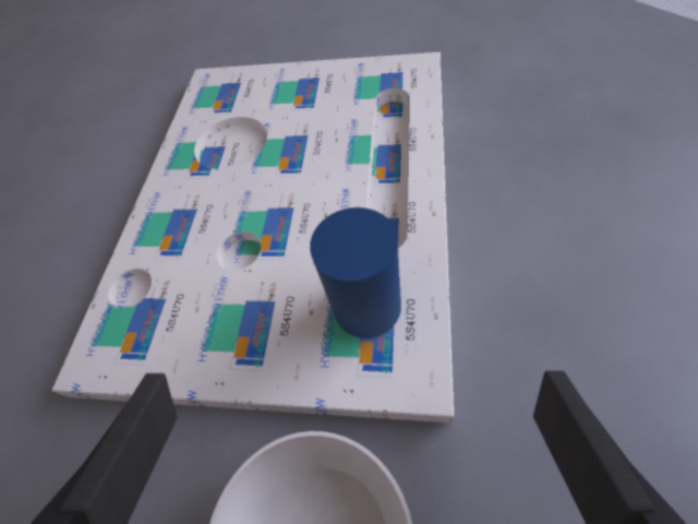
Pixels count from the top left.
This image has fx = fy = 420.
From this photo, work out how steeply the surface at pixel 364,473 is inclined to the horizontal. 64 deg
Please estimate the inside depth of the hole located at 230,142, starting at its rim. 6mm
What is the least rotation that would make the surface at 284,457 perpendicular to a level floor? 19 deg
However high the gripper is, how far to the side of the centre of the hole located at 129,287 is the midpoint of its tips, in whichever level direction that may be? 126mm
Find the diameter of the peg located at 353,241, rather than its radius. 29mm
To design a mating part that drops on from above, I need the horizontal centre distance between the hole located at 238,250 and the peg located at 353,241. 69mm
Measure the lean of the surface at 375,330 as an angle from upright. 0 deg
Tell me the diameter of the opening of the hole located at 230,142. 43mm
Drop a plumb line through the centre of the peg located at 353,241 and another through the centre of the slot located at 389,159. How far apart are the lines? 85mm
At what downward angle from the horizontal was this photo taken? 58 deg
